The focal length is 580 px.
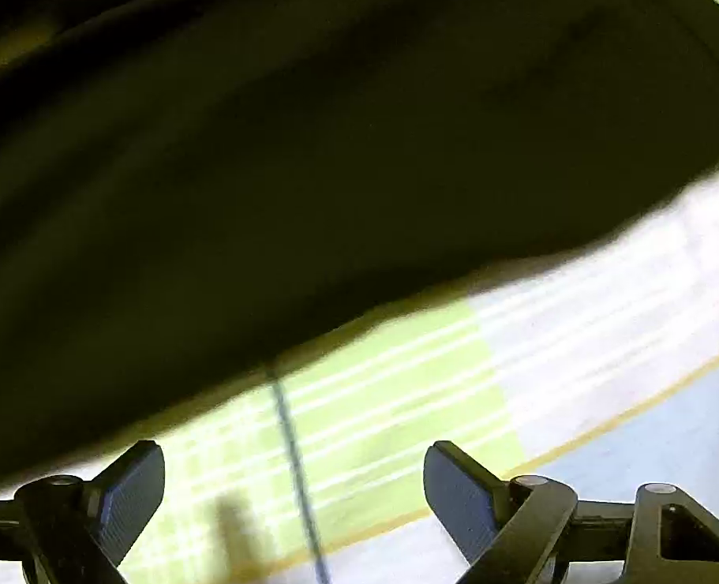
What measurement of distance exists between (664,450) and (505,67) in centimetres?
17.1

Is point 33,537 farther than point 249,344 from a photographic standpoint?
No

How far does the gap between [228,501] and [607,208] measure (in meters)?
0.187

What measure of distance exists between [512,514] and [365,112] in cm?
18.4

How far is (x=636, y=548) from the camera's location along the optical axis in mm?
73

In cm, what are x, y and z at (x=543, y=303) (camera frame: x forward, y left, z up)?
(22.0, -7.1, -0.4)

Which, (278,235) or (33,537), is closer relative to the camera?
(33,537)

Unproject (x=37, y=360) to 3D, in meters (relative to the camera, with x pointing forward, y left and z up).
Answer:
(0.202, 0.123, -0.026)

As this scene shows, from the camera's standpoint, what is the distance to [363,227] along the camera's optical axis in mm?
219

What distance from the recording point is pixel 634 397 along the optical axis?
0.208 meters

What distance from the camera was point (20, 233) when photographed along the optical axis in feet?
0.702

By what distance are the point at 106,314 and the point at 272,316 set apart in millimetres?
64

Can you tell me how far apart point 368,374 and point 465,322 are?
0.041 meters

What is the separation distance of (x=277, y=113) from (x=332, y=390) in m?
0.113

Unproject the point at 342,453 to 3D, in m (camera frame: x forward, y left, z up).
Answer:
(0.203, 0.005, -0.057)

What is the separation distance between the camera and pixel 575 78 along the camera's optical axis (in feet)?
0.798

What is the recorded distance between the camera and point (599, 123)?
0.779ft

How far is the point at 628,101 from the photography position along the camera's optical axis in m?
0.241

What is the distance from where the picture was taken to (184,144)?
0.224m

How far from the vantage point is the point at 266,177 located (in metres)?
0.226
